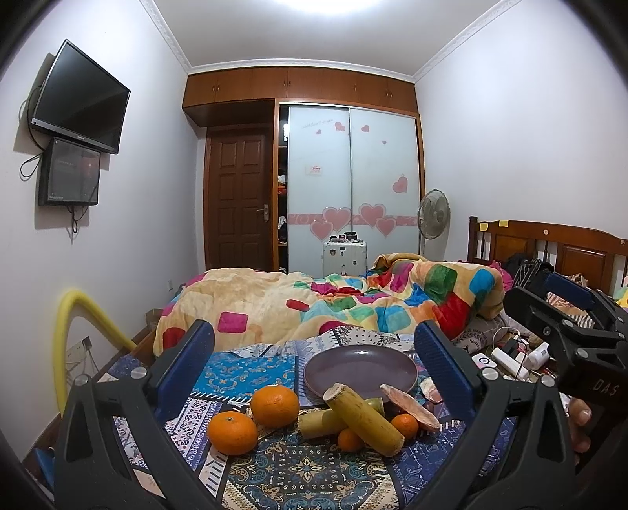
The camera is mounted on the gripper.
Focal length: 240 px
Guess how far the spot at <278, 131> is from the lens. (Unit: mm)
About 2078mm
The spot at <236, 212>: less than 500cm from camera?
Yes
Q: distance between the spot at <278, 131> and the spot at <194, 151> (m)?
About 1.168m
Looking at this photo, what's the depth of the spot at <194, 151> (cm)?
About 245.0cm
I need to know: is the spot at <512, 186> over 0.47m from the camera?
Yes
